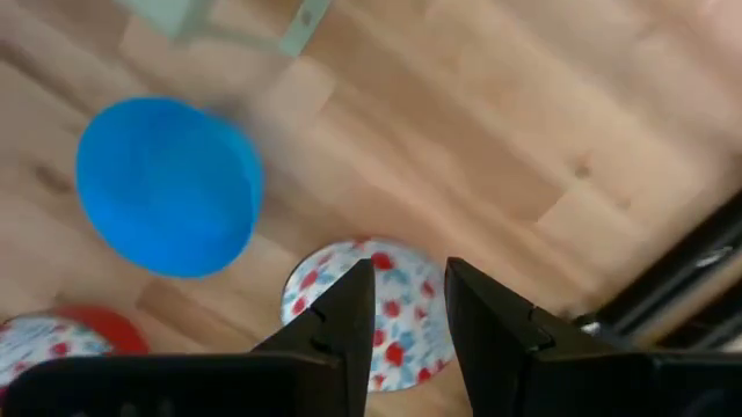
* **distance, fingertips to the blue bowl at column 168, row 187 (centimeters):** 24
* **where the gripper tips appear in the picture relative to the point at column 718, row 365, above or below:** above
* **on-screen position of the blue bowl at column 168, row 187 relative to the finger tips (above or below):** above
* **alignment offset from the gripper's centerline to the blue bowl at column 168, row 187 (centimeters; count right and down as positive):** [-17, 3]
